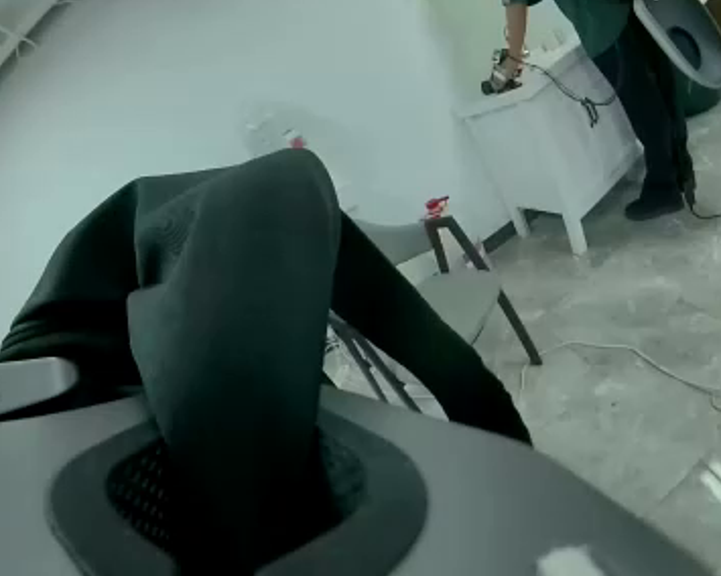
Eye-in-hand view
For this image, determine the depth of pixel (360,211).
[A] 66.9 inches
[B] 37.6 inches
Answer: [A]
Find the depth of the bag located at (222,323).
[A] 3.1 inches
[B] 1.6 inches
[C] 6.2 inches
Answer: [A]
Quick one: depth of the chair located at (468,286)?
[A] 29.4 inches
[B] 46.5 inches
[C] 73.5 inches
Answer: [B]
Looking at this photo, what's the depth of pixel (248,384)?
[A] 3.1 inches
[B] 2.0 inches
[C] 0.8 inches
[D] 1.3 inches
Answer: [A]
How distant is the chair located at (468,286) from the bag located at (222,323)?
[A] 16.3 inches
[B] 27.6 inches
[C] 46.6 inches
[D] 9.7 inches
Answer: [C]
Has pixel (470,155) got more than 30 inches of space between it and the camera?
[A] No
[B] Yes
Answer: [B]
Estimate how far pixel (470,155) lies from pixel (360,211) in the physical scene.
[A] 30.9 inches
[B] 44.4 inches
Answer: [A]
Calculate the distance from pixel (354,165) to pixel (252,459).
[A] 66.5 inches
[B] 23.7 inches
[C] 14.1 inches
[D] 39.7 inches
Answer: [A]
